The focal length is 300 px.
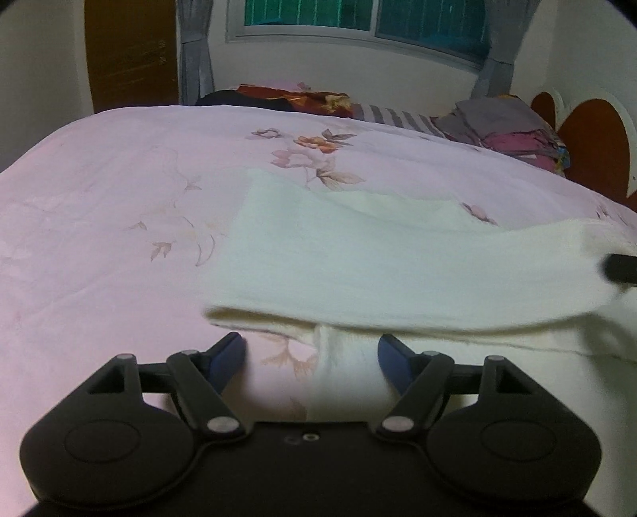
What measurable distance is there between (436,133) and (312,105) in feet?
2.24

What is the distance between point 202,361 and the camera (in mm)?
105

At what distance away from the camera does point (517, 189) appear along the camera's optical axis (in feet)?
1.11

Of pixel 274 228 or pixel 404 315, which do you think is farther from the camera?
pixel 274 228

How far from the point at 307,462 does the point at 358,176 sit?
28.4 cm

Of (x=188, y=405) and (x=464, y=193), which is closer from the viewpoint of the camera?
(x=188, y=405)

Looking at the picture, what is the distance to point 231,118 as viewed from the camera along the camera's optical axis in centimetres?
39.2

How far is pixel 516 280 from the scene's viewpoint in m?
0.20

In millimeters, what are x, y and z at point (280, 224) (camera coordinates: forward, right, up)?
(223, -24, 34)

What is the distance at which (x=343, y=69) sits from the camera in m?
1.50

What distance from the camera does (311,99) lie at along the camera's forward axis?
1.19m

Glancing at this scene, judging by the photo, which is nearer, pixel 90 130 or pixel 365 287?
pixel 365 287

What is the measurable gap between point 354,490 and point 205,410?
0.140ft

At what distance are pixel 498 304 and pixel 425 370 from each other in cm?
13.3

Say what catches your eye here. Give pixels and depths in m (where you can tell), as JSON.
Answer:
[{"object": "striped cloth", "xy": [393, 115], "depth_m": 1.494}, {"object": "pink floral bedsheet", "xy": [99, 222], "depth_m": 0.212}, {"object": "red-and-white headboard", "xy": [589, 135]}, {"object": "cream knitted garment", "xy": [358, 254], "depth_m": 0.203}, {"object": "window", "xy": [358, 20]}]

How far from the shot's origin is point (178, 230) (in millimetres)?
214

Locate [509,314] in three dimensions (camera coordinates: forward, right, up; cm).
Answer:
(17.4, 13.9, -3.2)

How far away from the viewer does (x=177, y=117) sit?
40.1cm
